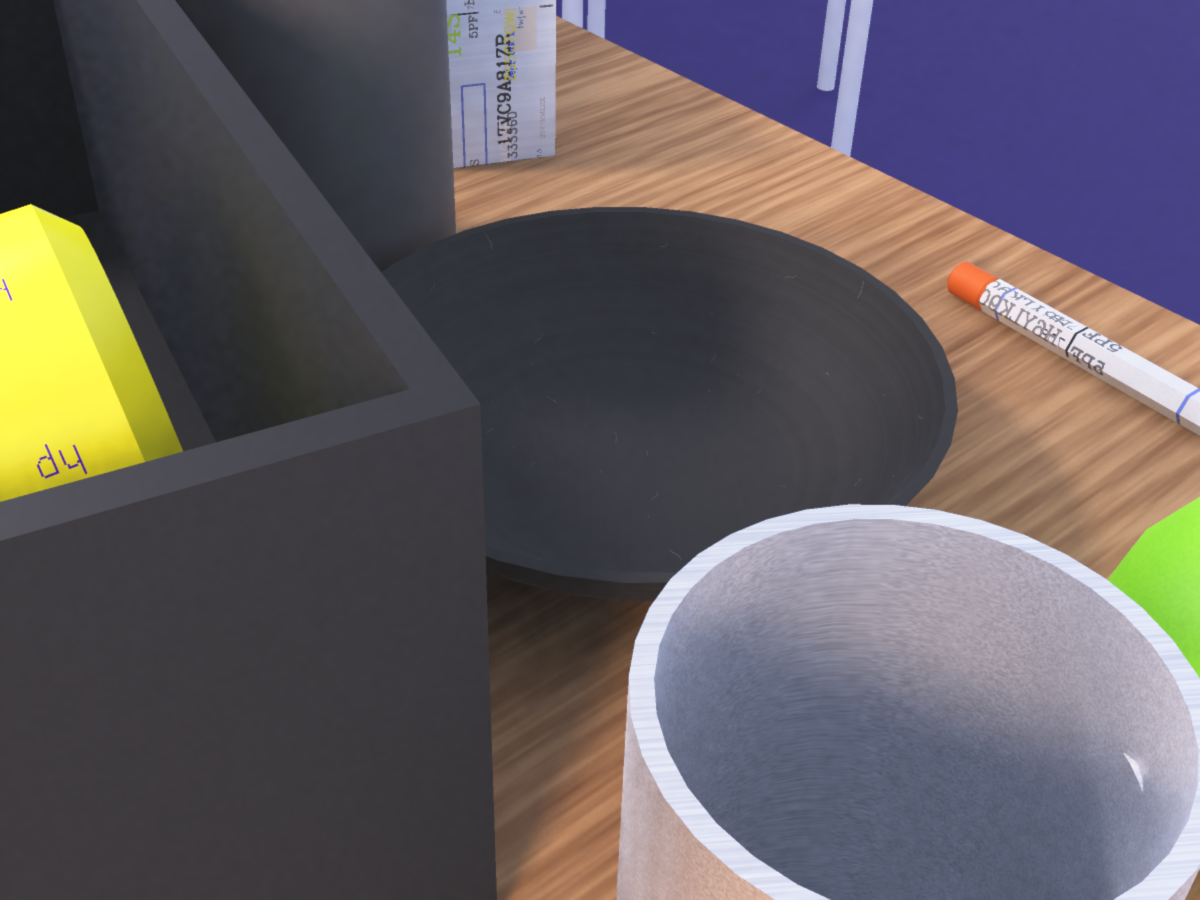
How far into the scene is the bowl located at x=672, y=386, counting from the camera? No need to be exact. It's about 39 cm away.
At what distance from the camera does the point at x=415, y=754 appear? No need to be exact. Roughly 23 cm from the viewpoint.
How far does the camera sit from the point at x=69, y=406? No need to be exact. 21 cm from the camera.
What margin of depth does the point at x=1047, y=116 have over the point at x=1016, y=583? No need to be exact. Depth difference is 209 cm.
